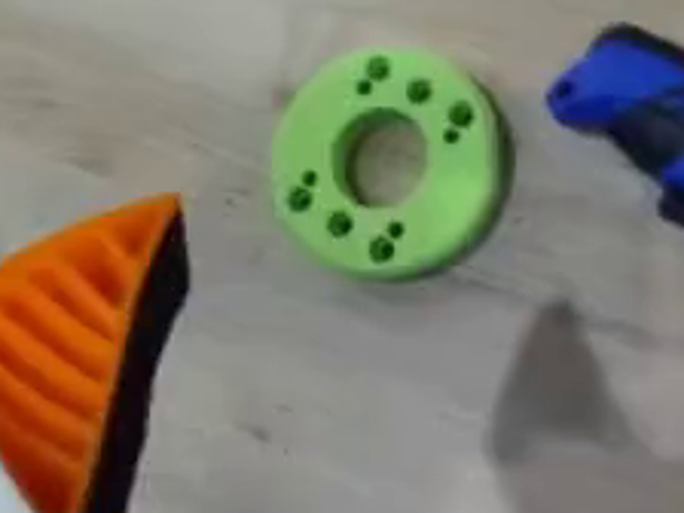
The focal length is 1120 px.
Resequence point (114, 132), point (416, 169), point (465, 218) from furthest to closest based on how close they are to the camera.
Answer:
1. point (114, 132)
2. point (416, 169)
3. point (465, 218)

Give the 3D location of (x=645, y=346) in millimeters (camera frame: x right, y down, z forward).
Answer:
(108, 32, 392)

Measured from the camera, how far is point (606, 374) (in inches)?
15.55

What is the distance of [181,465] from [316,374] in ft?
0.21

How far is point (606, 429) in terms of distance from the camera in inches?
15.46

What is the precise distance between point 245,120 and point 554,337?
153 mm

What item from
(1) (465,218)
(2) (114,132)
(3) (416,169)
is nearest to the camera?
(1) (465,218)

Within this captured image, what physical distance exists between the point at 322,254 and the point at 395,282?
0.103 ft

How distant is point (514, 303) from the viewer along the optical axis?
0.41 metres

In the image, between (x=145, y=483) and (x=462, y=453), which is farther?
(x=145, y=483)

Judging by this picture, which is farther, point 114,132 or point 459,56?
point 114,132

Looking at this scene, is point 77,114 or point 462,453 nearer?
point 462,453

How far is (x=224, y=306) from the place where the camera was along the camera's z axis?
0.45 meters

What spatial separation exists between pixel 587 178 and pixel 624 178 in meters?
0.01

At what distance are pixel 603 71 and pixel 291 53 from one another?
5.47 inches

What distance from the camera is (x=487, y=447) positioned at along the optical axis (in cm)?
40.7

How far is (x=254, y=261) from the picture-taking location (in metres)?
0.45

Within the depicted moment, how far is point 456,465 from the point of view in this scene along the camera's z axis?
41.0 cm

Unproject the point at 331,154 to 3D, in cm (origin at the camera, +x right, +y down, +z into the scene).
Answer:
(-0.4, -3.9, 42.0)

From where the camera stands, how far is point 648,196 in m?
0.40

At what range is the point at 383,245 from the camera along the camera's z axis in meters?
0.42

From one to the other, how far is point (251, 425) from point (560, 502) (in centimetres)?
12.1

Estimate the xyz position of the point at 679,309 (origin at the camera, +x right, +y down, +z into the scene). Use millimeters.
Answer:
(119, 19, 389)
